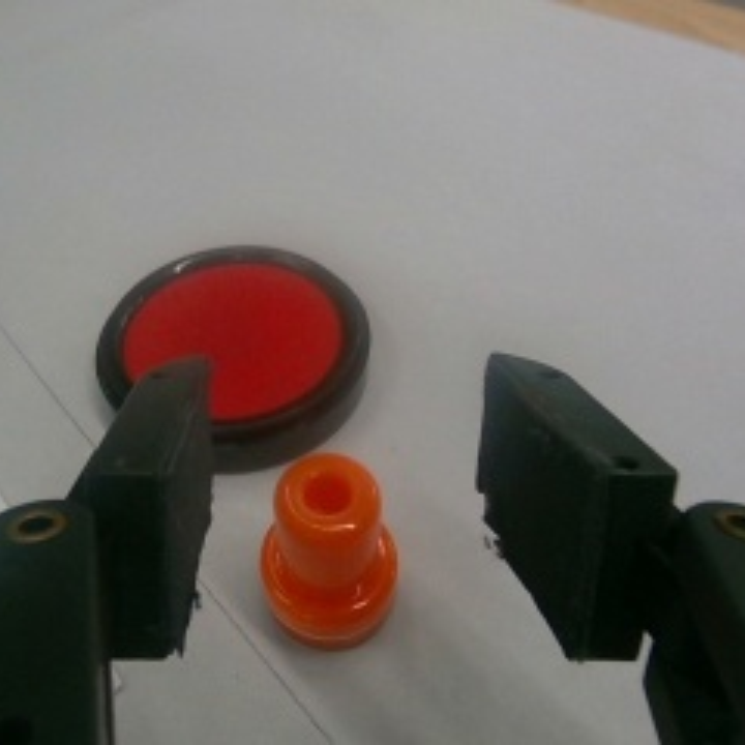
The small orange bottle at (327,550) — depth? The camera sees the small orange bottle at (327,550) at a depth of 11 centimeters.
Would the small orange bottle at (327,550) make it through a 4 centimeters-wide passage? Yes
